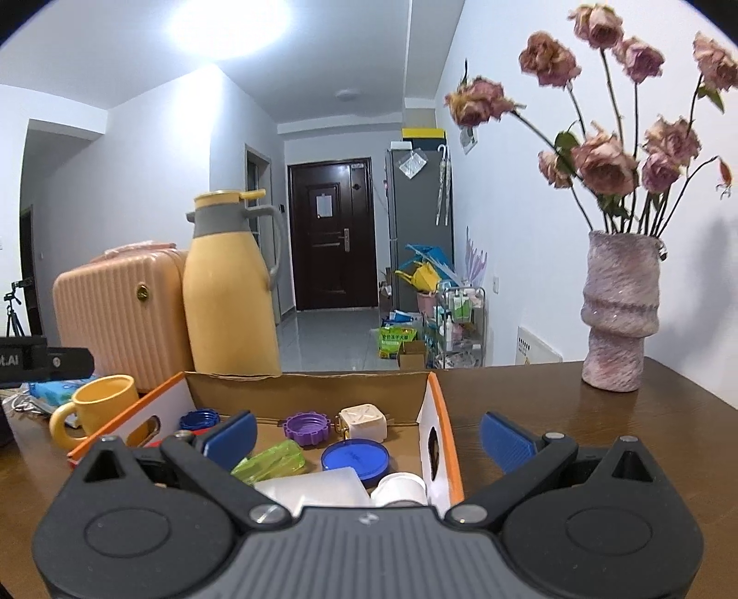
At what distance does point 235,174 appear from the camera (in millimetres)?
2868

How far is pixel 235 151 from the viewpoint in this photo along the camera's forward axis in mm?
2837

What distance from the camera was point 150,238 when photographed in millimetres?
2497

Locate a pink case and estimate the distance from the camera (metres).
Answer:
(120, 313), 0.443 metres

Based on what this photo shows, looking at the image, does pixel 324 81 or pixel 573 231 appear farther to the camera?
pixel 324 81

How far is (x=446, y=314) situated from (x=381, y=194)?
2.877 metres

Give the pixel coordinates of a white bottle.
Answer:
(399, 489)

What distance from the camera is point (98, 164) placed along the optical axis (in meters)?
2.314

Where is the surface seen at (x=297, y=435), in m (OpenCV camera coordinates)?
(-0.080, 0.114, 0.362)

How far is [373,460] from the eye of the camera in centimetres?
32.1

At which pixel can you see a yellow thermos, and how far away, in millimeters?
[231, 295], 449 millimeters

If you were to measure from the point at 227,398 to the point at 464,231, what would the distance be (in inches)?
92.11

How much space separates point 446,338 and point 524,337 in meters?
0.738

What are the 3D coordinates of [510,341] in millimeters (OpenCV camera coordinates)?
(676, 41, 1556)

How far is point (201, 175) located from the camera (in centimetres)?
236.4

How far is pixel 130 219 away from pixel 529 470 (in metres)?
3.435

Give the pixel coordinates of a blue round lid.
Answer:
[355, 460]

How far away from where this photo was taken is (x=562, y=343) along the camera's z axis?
1047 millimetres

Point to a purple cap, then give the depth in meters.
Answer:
[306, 427], 0.376 meters

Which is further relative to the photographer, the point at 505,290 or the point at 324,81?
the point at 324,81

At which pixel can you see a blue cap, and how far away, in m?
(199,419), 0.391 m

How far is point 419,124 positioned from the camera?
3.187 m

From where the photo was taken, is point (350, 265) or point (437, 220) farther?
point (350, 265)
